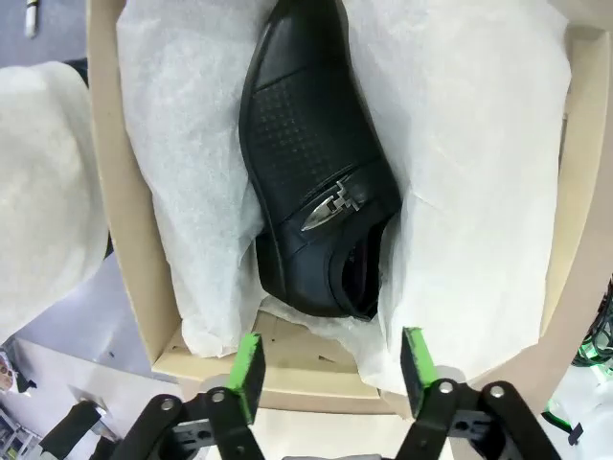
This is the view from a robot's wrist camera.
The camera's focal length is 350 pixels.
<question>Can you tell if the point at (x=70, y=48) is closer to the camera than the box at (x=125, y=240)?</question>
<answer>no</answer>
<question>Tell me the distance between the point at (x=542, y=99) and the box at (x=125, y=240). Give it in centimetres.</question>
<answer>34.6</answer>
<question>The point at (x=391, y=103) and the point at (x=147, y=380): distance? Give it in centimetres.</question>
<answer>231.0</answer>
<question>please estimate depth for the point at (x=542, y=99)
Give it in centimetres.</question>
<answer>21.2</answer>
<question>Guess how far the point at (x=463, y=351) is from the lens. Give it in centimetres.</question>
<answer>28.0</answer>
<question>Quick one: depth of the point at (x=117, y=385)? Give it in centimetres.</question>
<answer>205.0</answer>
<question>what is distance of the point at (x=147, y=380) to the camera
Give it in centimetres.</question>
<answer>196.6</answer>
